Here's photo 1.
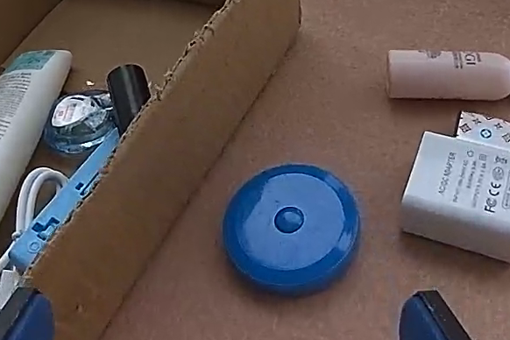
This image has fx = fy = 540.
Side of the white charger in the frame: right.
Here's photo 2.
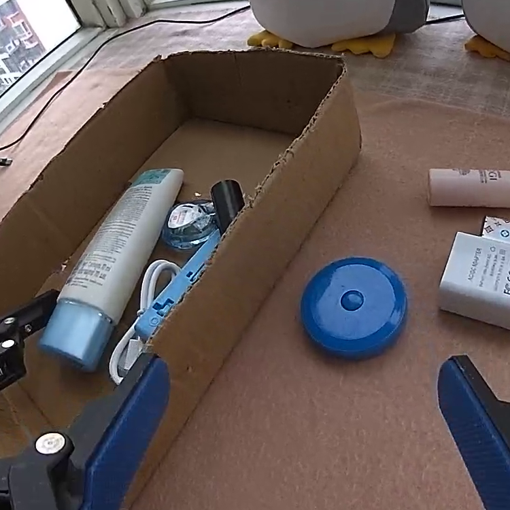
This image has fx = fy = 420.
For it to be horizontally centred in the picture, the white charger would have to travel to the left.
